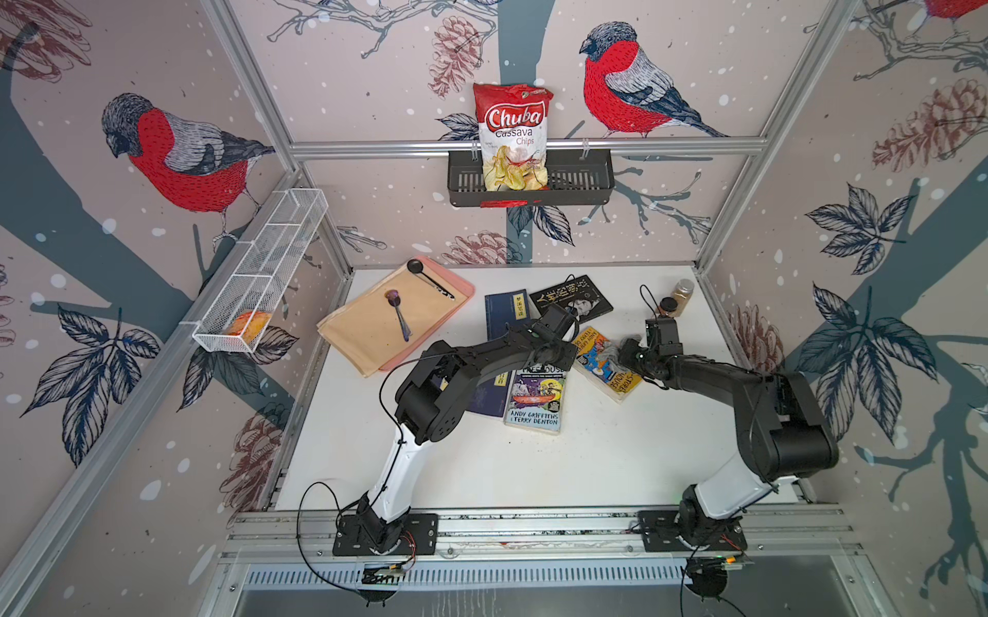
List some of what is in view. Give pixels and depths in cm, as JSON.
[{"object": "tan spice jar", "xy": [682, 291], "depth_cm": 103.2}, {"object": "red cassava chips bag", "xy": [515, 135], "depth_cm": 83.0}, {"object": "iridescent purple spoon", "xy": [392, 295], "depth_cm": 114.6}, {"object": "black spoon", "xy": [415, 266], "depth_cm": 122.0}, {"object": "tan paper sheet", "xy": [366, 331], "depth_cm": 106.8}]
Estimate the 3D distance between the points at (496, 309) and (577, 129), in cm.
53.2
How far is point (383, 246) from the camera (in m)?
1.224
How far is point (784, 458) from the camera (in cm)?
46.2
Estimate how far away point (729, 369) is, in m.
0.588
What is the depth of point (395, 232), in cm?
118.8
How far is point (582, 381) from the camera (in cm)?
96.2
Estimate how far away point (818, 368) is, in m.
0.828
